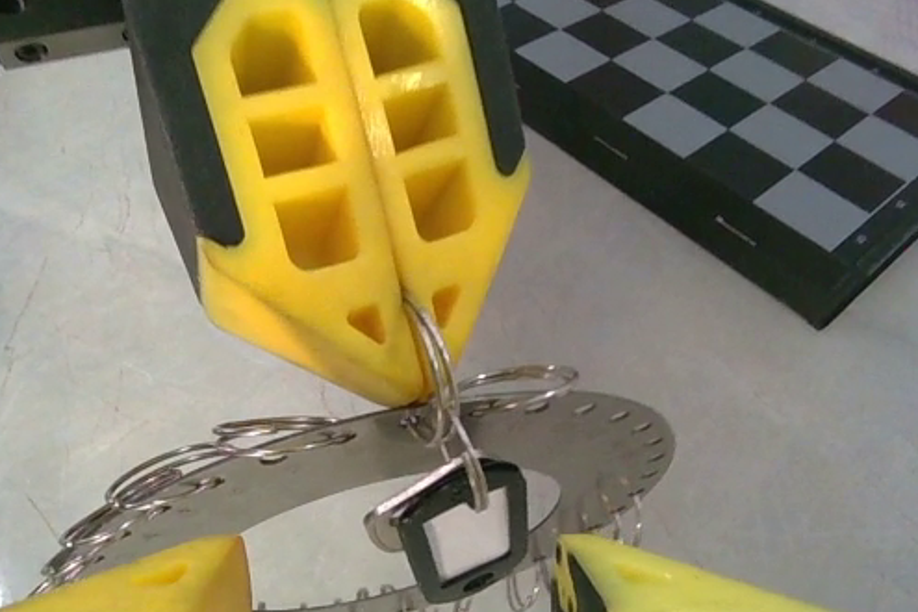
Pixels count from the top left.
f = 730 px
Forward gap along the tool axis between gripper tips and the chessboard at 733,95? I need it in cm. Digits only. 34.3
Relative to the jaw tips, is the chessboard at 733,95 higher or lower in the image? higher
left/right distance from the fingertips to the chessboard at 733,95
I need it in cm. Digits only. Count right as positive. 18.7
